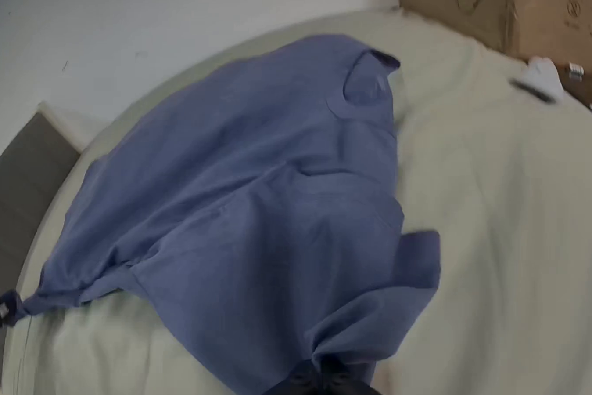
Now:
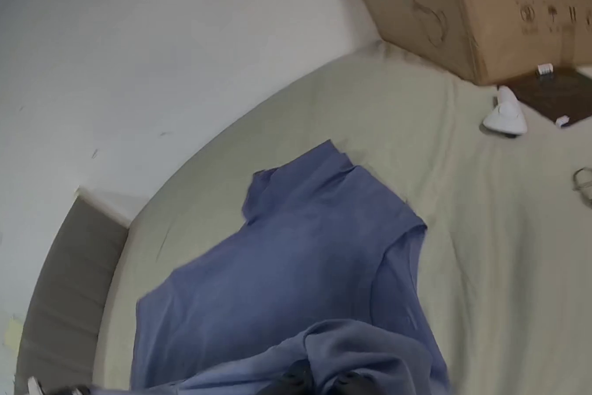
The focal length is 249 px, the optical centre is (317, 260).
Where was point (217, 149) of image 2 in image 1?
[192, 73]
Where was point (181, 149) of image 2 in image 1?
[156, 72]
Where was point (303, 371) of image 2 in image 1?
on the gripper
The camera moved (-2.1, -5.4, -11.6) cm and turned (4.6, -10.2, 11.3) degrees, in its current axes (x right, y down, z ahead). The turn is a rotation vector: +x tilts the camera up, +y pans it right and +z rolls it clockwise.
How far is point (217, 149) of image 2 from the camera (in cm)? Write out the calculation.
Match in image 1: (192, 73)
Lens distortion: too large to triangulate
Depth by eye ≈ 78.1 cm
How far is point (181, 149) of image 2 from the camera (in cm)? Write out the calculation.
Match in image 1: (156, 72)
Lens distortion: too large to triangulate
Depth by eye ≈ 92.0 cm
